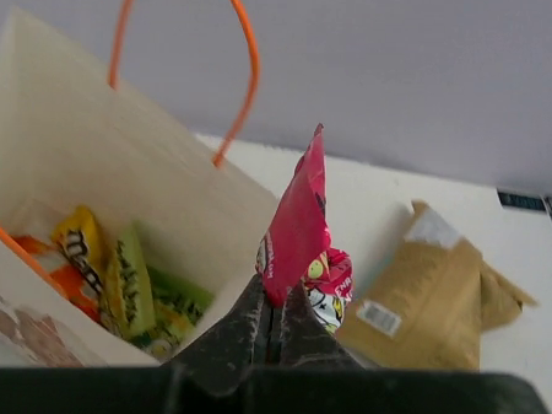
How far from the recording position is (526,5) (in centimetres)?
48.7

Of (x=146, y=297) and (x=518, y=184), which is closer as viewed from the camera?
(x=146, y=297)

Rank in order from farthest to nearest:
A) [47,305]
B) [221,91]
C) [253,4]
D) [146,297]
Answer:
1. [221,91]
2. [253,4]
3. [146,297]
4. [47,305]

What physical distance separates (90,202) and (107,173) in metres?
0.064

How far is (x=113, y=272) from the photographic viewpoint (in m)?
0.401

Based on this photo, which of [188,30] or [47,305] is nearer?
[47,305]

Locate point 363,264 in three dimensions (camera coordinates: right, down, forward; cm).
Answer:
(11.4, 7.5, 61.8)

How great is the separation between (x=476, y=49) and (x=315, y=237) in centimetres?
50.8

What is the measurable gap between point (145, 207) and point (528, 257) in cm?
63.4

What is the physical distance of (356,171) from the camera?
695 millimetres

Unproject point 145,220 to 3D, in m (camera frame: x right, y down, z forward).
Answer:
(-0.101, 0.011, 0.377)

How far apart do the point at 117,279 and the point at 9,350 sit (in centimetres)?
12.9

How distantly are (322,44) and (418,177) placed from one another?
1.008 ft

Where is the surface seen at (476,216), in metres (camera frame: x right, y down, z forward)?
(0.317, 0.015, 0.745)

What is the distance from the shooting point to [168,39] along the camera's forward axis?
1.637 feet

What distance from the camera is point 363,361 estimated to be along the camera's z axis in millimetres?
550

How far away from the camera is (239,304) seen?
11.8 cm

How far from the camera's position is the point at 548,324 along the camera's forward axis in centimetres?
68.9

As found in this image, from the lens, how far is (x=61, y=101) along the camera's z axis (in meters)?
0.309

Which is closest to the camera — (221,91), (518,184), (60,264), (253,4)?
(60,264)

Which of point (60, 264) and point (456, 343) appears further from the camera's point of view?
point (456, 343)

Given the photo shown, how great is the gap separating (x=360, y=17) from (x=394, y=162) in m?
0.279

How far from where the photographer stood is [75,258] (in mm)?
419
